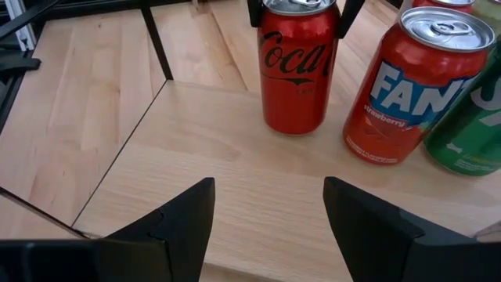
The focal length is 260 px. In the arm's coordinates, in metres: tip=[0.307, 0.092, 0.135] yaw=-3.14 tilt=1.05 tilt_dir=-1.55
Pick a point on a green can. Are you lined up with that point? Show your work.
Green can: pixel (470, 124)
Going straight down, the gripper lands at: (266, 257)
Offset right in the image ≈ 0.161 m
Offset up in the image ≈ 0.083 m
Image right, in the arm's axes = (cos(yaw), sin(yaw)) = (cos(-3.14), sin(-3.14)) = (-1.000, -0.002)
Image up, in the arm's axes = (-sin(yaw), cos(yaw)) = (0.002, -1.000)
Move = offset right * image right + offset up * image up = 0.161 * (-1.000, -0.002) + 0.083 * (0.002, -1.000) = (-0.161, -0.083) m
New position = tip + move = (0.307, 0.092) + (-0.161, -0.083) = (0.146, 0.009) m
Length of the move = sqrt((-0.161)^2 + (-0.083)^2) = 0.181 m
Lined up (within 0.02 m)? 0.181 >= 0.02, so no
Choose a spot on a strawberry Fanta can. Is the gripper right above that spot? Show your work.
Strawberry Fanta can: pixel (407, 93)
Going straight down, the gripper lands at: (266, 257)
Offset right in the image ≈ 0.096 m
Offset up in the image ≈ 0.080 m
Image right, in the arm's axes = (cos(yaw), sin(yaw)) = (cos(-3.14), sin(-3.14)) = (-1.000, -0.002)
Image up, in the arm's axes = (-sin(yaw), cos(yaw)) = (0.002, -1.000)
Move = offset right * image right + offset up * image up = 0.096 * (-1.000, -0.002) + 0.080 * (0.002, -1.000) = (-0.096, -0.080) m
New position = tip + move = (0.307, 0.092) + (-0.096, -0.080) = (0.211, 0.012) m
Length of the move = sqrt((-0.096)^2 + (-0.080)^2) = 0.125 m
Lined up (within 0.02 m)? 0.125 >= 0.02, so no
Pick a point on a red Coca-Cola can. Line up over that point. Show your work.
Red Coca-Cola can: pixel (296, 70)
Going straight down, the gripper lands at: (266, 257)
Offset right in the image ≈ 0.024 m
Offset up in the image ≈ 0.114 m
Image right, in the arm's axes = (cos(yaw), sin(yaw)) = (cos(-3.14), sin(-3.14)) = (-1.000, -0.002)
Image up, in the arm's axes = (-sin(yaw), cos(yaw)) = (0.002, -1.000)
Move = offset right * image right + offset up * image up = 0.024 * (-1.000, -0.002) + 0.114 * (0.002, -1.000) = (-0.024, -0.114) m
New position = tip + move = (0.307, 0.092) + (-0.024, -0.114) = (0.283, -0.022) m
Length of the move = sqrt((-0.024)^2 + (-0.114)^2) = 0.116 m
Already lined up (within 0.02 m)? 0.116 >= 0.02, so no
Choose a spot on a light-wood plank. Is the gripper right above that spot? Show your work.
Light-wood plank: pixel (234, 157)
Going straight down, the gripper lands at: (266, 257)
Offset right in the image ≈ -0.029 m
Offset up in the image ≈ 0.092 m
Image right, in the arm's axes = (cos(yaw), sin(yaw)) = (cos(-3.14), sin(-3.14)) = (-1.000, -0.002)
Image up, in the arm's axes = (-sin(yaw), cos(yaw)) = (0.002, -1.000)
Move = offset right * image right + offset up * image up = -0.029 * (-1.000, -0.002) + 0.092 * (0.002, -1.000) = (0.029, -0.092) m
New position = tip + move = (0.307, 0.092) + (0.029, -0.092) = (0.336, 0.000) m
Length of the move = sqrt(0.029^2 + (-0.092)^2) = 0.096 m
Lined up (within 0.02 m)? 0.096 >= 0.02, so no
